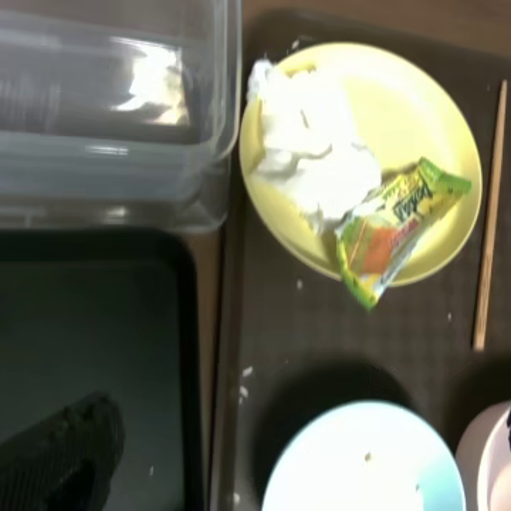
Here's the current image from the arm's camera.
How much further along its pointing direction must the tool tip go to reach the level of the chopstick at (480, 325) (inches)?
8 inches
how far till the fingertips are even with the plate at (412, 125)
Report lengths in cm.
30 centimetres
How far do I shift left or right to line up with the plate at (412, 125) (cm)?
8 centimetres right
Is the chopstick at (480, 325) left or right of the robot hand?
right
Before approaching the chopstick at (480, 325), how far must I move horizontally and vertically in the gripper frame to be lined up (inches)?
5 inches right, then 5 inches down
